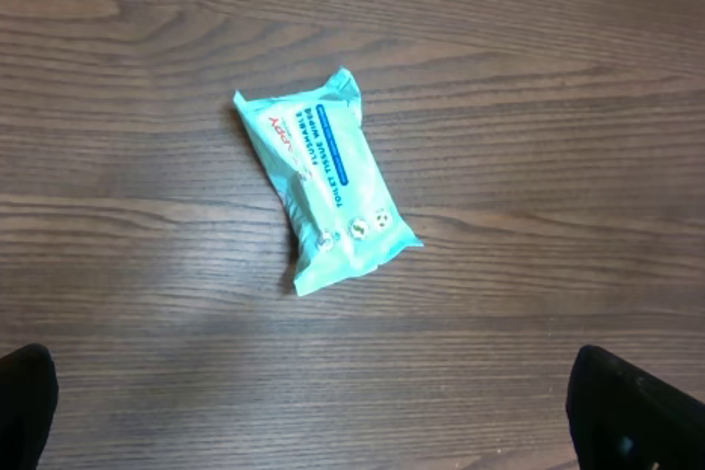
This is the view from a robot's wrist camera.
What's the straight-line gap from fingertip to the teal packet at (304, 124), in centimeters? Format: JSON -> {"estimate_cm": 20.6}
